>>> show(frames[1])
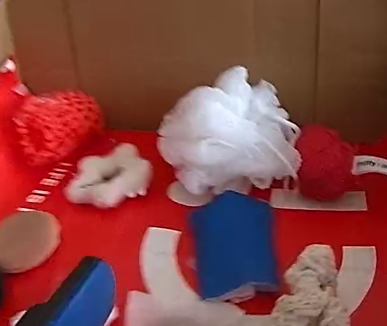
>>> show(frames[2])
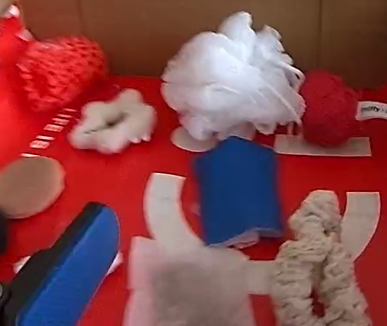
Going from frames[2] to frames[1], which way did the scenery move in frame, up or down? down
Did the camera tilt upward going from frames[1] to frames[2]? no
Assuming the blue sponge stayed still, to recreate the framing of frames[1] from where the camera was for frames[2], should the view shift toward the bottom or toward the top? toward the top
